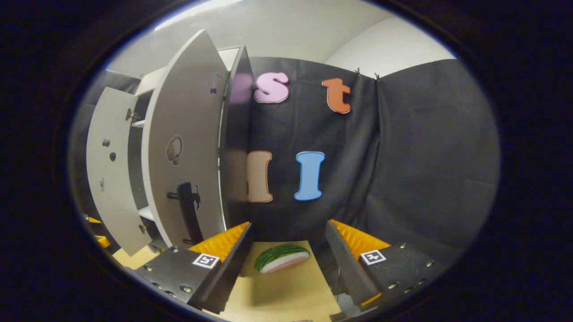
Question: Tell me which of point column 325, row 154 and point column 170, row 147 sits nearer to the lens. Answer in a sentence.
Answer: The nearer one is point column 170, row 147.

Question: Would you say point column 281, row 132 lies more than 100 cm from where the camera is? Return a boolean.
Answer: False

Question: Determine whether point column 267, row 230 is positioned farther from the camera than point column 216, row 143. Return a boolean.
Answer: True

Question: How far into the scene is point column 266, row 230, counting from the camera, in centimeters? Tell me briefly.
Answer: Maybe 82.5 cm.

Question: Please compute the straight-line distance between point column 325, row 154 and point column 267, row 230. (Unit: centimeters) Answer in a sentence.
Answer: The distance is about 63.7 cm.

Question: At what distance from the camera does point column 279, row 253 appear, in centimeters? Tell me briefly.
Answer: Roughly 56.0 cm.

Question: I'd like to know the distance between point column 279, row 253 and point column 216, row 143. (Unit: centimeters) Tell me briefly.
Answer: Best guess: 60.6 cm.

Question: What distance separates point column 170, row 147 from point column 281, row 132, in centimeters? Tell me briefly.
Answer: Looks like 60.5 cm.

